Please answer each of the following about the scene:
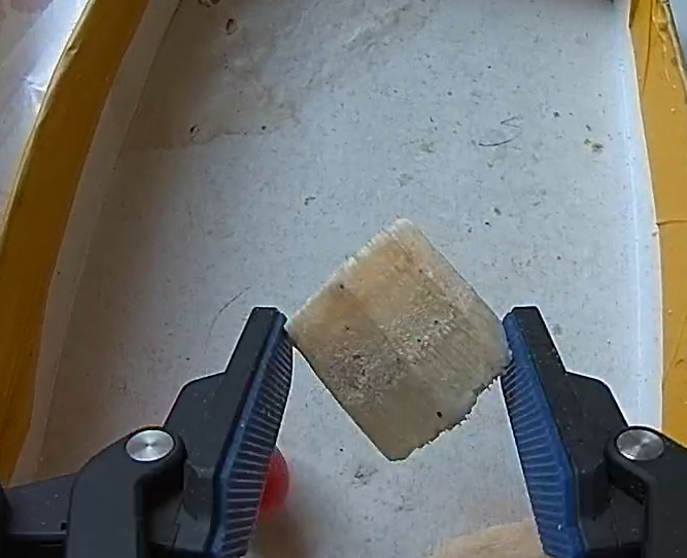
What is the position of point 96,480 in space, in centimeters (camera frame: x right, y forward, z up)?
(-3.4, 8.0, -2.9)

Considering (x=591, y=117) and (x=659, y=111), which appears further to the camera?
(x=591, y=117)

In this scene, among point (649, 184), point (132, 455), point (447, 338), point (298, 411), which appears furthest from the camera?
point (649, 184)

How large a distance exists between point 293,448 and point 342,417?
17 millimetres

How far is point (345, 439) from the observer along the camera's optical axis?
0.18 metres

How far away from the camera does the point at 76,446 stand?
6.77 inches

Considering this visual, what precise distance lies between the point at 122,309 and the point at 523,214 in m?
0.14

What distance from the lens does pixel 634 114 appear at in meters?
0.22

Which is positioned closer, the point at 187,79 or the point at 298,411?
the point at 298,411

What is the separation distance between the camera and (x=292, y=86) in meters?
0.21

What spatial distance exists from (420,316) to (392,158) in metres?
0.11

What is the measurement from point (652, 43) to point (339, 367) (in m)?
0.18

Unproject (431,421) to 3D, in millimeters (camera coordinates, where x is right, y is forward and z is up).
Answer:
(15, 111, -26)

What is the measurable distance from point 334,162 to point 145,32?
0.08 meters

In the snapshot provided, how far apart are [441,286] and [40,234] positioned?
110mm

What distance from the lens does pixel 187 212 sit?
0.20 meters

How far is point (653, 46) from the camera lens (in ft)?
0.68

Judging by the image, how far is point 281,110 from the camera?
0.21 m

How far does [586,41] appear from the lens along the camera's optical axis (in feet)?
0.77

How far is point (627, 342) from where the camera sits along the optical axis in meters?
0.20

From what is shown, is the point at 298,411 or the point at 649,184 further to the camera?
the point at 649,184

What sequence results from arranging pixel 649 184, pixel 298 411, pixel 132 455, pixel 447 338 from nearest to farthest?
pixel 132 455 < pixel 447 338 < pixel 298 411 < pixel 649 184

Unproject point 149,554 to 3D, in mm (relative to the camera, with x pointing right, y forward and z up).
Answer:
(-24, 71, -35)
